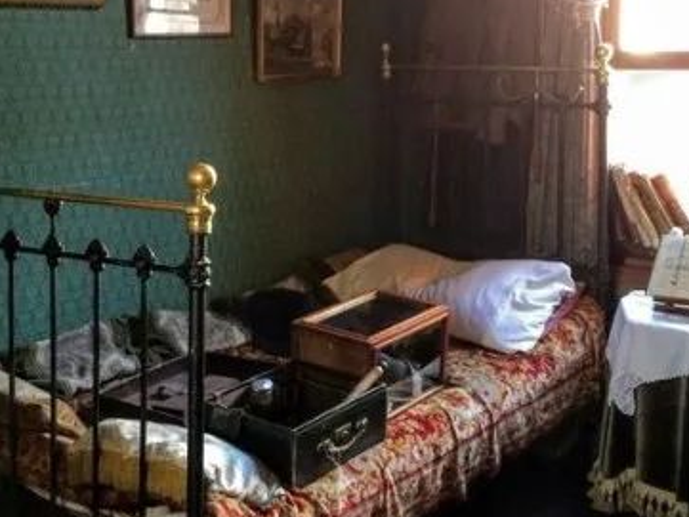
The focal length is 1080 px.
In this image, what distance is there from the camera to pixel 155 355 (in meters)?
3.23

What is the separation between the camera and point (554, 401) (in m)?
3.65

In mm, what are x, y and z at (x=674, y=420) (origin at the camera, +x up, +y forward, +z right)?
(-494, 3352, 1006)

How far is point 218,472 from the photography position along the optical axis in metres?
2.46

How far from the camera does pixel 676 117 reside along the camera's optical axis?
4.12 m

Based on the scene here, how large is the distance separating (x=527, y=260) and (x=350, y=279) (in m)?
0.65

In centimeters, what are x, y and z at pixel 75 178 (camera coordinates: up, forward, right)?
(24, 322, -81)

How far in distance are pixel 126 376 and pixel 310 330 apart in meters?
0.53

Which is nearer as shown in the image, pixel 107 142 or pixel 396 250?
pixel 107 142

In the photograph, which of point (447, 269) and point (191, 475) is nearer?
point (191, 475)

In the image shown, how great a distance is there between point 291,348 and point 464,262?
1.12 metres

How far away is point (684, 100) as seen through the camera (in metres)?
4.08

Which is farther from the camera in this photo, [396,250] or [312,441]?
[396,250]

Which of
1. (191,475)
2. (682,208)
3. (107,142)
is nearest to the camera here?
(191,475)

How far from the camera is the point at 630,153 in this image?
4.21 m

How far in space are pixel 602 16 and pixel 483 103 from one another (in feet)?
1.82

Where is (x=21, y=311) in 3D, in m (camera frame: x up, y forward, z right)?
(-0.15, 3.10, -0.93)

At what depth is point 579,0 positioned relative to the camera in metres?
3.95

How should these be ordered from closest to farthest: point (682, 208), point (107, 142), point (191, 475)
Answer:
1. point (191, 475)
2. point (107, 142)
3. point (682, 208)

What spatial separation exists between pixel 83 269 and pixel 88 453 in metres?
0.85

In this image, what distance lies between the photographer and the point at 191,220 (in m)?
2.14

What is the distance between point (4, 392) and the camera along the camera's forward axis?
269 centimetres

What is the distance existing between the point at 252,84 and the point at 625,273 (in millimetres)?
1558
